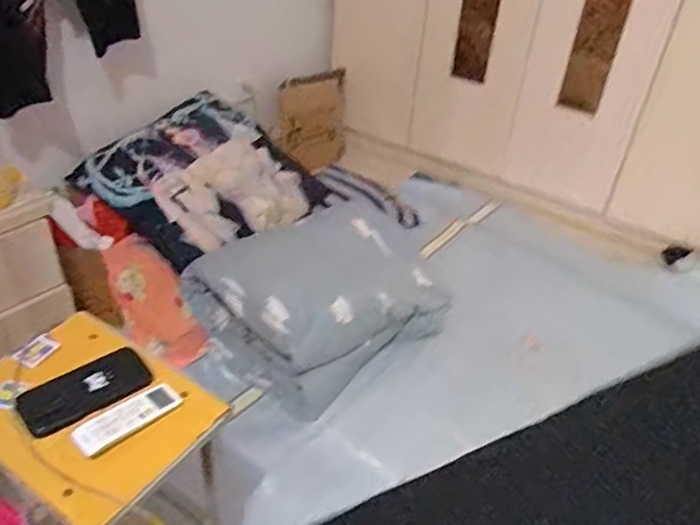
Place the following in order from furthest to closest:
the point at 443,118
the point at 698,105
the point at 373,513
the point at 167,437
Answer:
the point at 443,118 > the point at 698,105 > the point at 167,437 > the point at 373,513

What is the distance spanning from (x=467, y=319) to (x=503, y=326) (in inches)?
6.04

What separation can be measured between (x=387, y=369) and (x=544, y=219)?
1103mm

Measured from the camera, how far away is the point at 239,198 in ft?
5.831

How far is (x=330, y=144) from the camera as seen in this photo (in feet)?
7.820

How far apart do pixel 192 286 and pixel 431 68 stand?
127.6 centimetres

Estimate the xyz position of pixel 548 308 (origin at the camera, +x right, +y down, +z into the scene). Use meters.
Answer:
(0.825, 0.191, 2.532)

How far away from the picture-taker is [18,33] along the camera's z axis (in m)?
1.317

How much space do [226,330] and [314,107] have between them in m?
1.076

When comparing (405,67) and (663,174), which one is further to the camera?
(405,67)

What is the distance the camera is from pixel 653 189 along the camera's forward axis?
2.149m

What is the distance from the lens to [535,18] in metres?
2.033

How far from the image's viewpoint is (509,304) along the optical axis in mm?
2594

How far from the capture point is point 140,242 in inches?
65.46

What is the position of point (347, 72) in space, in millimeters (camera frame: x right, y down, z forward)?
(-11, -761, 2449)

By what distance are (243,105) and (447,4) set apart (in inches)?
31.21

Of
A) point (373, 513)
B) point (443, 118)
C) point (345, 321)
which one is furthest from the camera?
point (443, 118)

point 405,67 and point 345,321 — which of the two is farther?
point 405,67

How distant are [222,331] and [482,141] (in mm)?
1341

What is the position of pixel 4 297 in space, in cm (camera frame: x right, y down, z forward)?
(-71.3, 7.1, 125.8)

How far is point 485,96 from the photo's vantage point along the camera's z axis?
7.480 feet

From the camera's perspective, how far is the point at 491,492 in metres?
0.310
